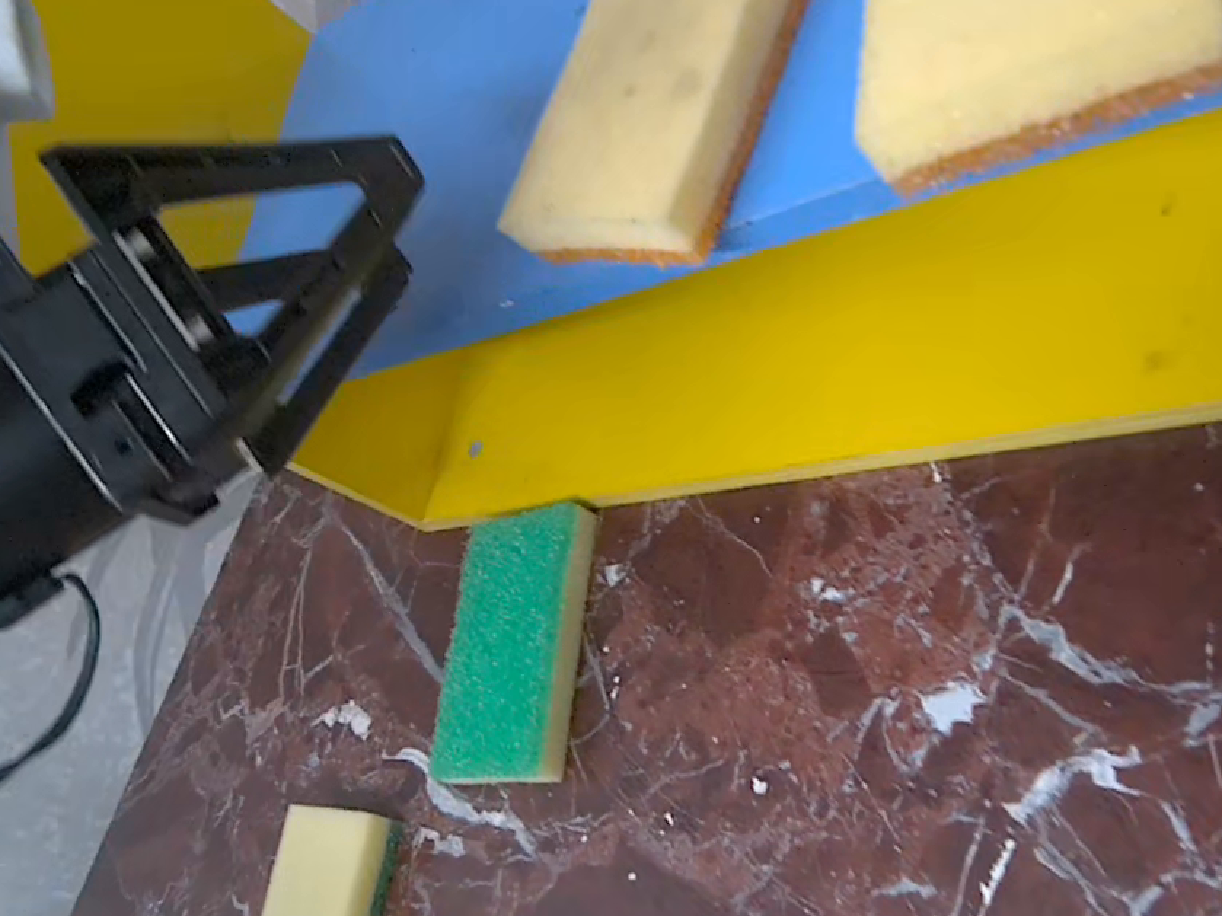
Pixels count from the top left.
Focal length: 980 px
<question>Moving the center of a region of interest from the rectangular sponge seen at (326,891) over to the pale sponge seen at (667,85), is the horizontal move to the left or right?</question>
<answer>Right.</answer>
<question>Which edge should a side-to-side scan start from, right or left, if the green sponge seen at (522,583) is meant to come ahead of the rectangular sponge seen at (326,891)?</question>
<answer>Right.</answer>
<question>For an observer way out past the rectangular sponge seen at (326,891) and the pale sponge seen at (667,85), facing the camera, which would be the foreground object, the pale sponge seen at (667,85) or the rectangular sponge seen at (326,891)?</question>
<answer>The rectangular sponge.</answer>
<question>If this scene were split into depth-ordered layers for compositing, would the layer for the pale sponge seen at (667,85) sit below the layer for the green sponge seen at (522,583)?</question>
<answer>No.</answer>
